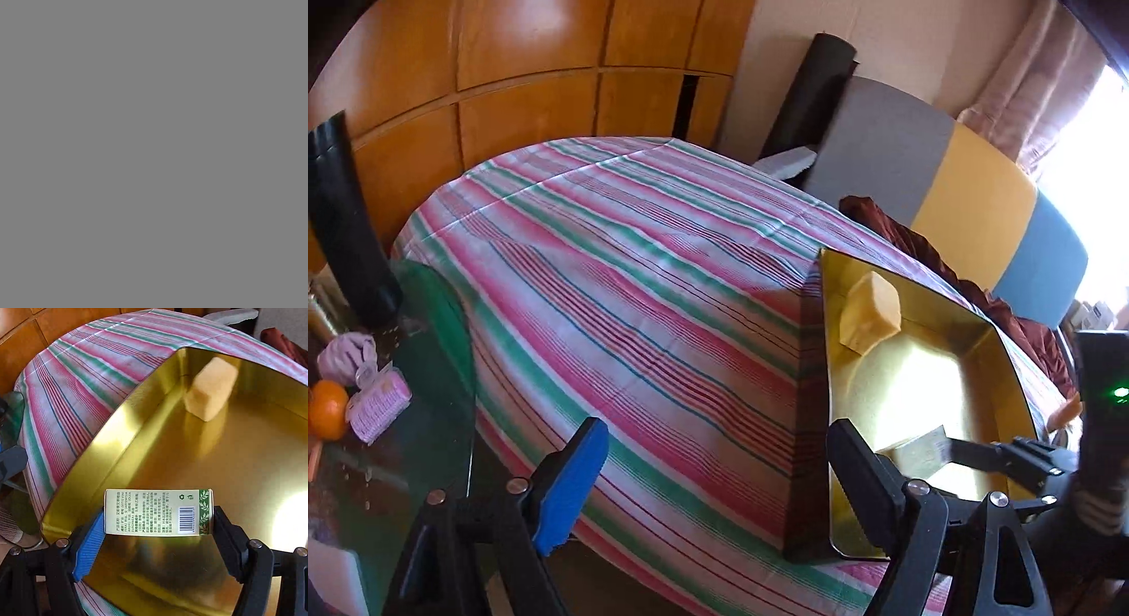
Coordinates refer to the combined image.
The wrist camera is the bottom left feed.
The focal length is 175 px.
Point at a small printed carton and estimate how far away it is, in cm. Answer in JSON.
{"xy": [158, 512], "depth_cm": 10.4}
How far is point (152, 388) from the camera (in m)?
0.17
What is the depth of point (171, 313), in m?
0.41
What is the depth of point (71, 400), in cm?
24.2
